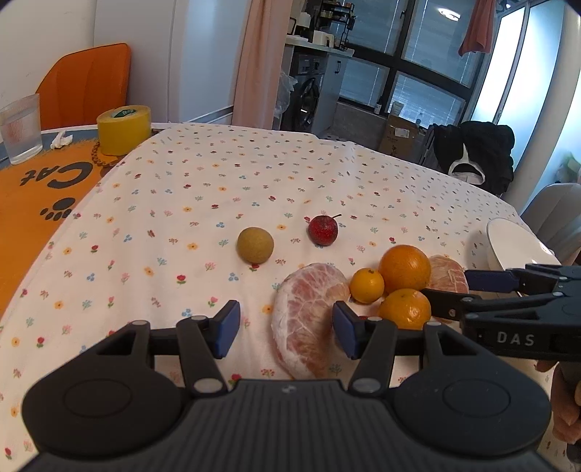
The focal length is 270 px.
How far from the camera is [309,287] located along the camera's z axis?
0.171 meters

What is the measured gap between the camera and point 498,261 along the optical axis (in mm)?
200

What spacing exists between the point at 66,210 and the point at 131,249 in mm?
129

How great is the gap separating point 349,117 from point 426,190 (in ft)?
8.053

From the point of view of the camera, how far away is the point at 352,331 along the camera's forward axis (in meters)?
0.105

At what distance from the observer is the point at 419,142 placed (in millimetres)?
2121

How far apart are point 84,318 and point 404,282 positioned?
0.220 m

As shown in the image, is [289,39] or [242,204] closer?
[242,204]

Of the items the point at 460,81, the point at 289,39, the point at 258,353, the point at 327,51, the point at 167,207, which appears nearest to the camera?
the point at 258,353

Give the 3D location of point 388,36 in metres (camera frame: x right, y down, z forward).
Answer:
(0.970, -2.004, 1.915)

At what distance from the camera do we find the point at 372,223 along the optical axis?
26.9 centimetres

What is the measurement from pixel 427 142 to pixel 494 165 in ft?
1.168

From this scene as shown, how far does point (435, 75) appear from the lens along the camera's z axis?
1927mm

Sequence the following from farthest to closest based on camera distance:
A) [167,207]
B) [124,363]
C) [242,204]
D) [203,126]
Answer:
[203,126]
[242,204]
[167,207]
[124,363]

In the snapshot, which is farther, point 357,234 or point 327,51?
point 327,51

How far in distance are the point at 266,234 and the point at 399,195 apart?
203mm

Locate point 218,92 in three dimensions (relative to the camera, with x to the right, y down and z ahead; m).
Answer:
(-0.261, -0.562, 0.872)

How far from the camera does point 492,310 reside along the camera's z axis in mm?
114

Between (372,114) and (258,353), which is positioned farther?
(372,114)

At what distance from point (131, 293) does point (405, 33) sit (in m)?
2.886

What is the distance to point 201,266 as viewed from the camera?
0.189 metres

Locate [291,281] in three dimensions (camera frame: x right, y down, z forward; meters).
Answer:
(0.002, 0.024, 0.167)

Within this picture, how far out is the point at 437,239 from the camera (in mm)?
272
